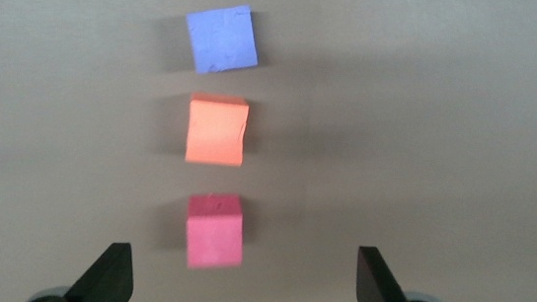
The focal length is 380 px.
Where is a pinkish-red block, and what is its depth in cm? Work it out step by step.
Pixel: (214, 215)
Edges: (214, 194), (214, 266)
Apparent size = 266 − 194 = 72 px
Actual size ≈ 8.3 cm
Distance from the camera = focal length × actual size / apparent size = 380 × 8.3 / 72 = 43.8 cm
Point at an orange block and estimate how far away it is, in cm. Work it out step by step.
Pixel: (217, 114)
Edges: (189, 126), (244, 132)
Apparent size = √((244 − 189)² + (132 − 126)²) = 55 px
Actual size ≈ 5.7 cm
Distance from the camera = focal length × actual size / apparent size = 380 × 5.7 / 55 = 39.4 cm
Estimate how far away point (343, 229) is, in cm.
51.6
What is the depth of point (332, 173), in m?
0.495
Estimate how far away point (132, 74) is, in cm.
42.8
